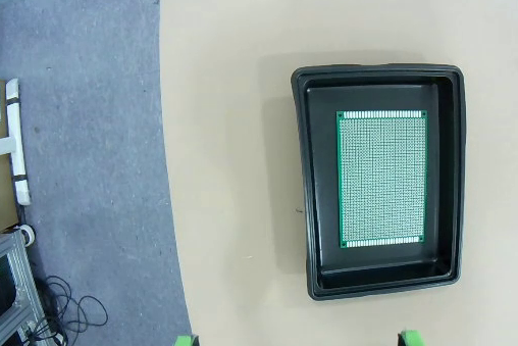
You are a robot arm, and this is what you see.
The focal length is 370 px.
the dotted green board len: 11.9 cm
